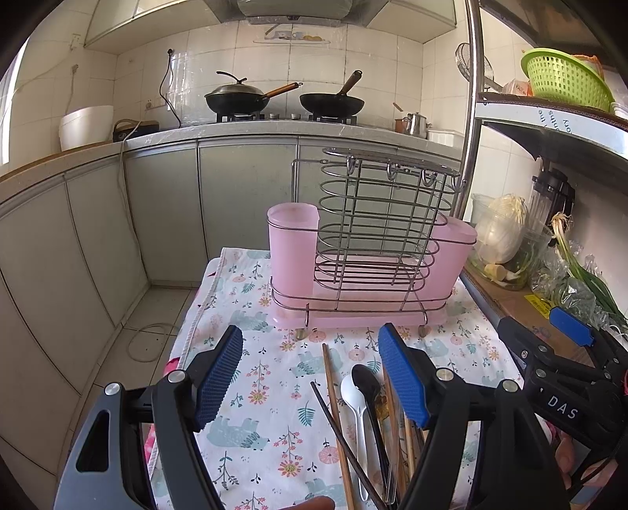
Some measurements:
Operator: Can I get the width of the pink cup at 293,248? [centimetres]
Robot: About 5.3 cm across.
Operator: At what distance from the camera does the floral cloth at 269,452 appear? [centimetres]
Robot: Somewhere near 18.5 cm.
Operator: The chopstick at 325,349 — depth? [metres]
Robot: Depth: 0.304 m.
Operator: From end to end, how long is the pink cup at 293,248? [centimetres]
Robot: It's about 13.6 cm long.
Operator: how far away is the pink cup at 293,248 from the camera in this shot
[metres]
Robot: I'd estimate 0.268 m.
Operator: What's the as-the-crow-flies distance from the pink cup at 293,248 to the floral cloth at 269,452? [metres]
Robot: About 0.222 m, straight-line.
